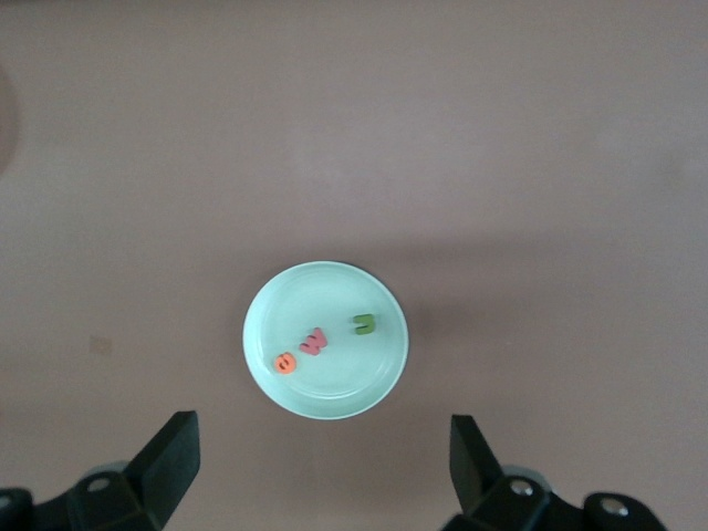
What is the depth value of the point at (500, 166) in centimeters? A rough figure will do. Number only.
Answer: 49
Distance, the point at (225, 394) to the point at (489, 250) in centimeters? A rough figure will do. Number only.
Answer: 38
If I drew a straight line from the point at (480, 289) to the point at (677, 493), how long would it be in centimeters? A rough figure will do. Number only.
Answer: 37
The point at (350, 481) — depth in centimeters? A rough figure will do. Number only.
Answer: 57
